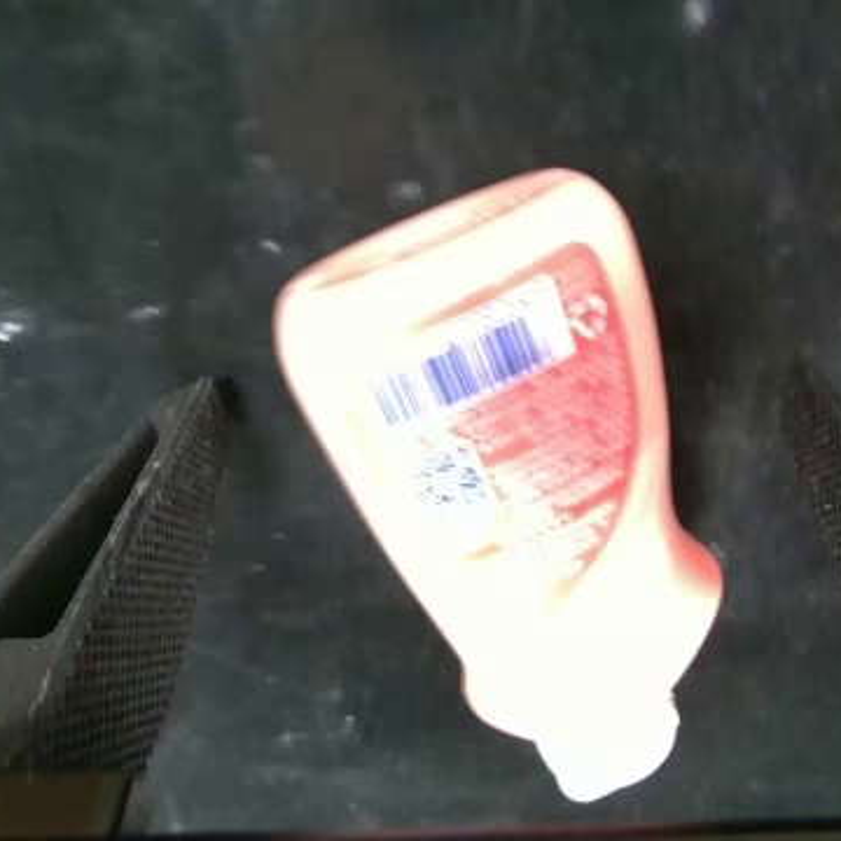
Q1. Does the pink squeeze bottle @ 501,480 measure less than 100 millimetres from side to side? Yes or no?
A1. Yes.

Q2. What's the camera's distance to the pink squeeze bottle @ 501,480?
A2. About 0.116 metres.

